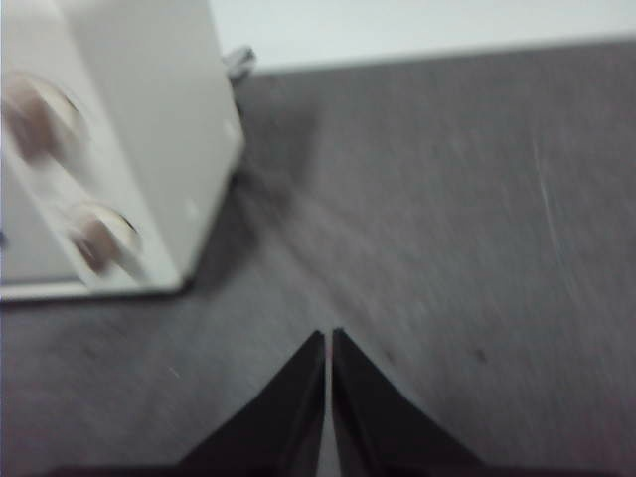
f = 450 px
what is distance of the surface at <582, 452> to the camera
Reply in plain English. The distance between the camera and the surface at <582, 452> comes out to 21.1cm.
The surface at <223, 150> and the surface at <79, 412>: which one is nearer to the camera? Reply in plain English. Of the two, the surface at <223, 150> and the surface at <79, 412>, the one nearest the camera is the surface at <79, 412>.
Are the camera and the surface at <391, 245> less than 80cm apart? yes
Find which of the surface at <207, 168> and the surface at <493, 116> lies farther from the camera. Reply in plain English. Of the surface at <207, 168> and the surface at <493, 116>, the one with the larger depth is the surface at <493, 116>.
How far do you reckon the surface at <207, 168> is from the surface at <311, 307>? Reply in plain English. A string stretched from the surface at <207, 168> to the surface at <311, 307> would measure 13.4cm.
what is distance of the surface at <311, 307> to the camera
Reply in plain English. Looking through the camera, the surface at <311, 307> is about 29.9cm away.
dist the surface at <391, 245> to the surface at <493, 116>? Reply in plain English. A straight line from the surface at <391, 245> to the surface at <493, 116> would be 23.1cm long.
